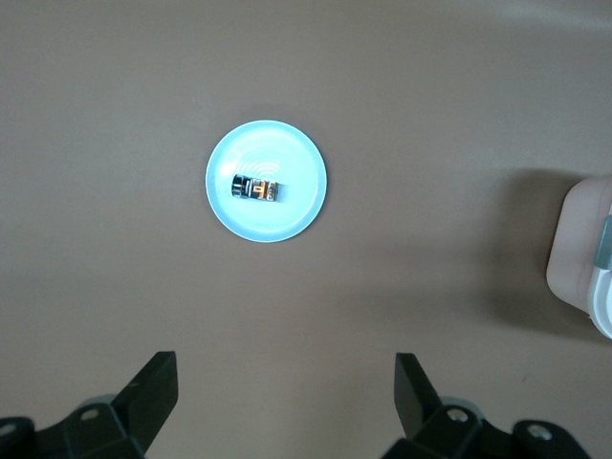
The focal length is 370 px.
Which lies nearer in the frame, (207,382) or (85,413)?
(85,413)

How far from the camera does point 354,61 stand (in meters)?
0.564

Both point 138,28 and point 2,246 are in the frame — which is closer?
point 138,28

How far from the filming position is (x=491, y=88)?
0.564m

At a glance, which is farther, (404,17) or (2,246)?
(2,246)

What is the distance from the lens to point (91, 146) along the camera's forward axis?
583mm

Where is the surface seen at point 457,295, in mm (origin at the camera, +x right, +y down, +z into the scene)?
(239, 100, 596)

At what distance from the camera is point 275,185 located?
563mm

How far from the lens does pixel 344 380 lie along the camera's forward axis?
612 mm

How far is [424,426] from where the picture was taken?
0.337 feet

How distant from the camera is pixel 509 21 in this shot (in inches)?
21.81

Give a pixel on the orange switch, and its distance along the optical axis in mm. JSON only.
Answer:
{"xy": [256, 189], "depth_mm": 549}

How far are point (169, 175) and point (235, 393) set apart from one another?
1.228 ft

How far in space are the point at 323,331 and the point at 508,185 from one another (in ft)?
1.222

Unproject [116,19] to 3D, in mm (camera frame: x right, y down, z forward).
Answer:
(-296, -329, 564)

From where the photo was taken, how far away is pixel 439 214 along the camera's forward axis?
584mm

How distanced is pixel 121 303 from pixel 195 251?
0.499 ft

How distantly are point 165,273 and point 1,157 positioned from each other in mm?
319
